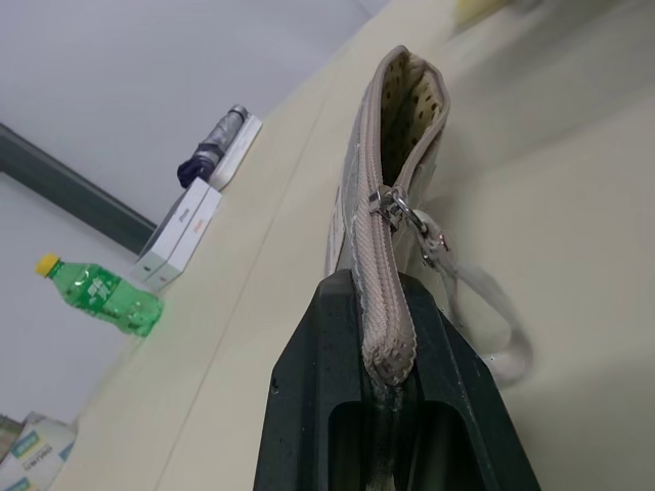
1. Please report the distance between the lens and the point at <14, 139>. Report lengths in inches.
32.8
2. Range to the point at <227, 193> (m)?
0.683
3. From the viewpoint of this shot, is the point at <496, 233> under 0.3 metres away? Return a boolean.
True
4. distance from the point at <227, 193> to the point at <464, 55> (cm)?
46.9
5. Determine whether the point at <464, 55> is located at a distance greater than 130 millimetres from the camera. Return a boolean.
True
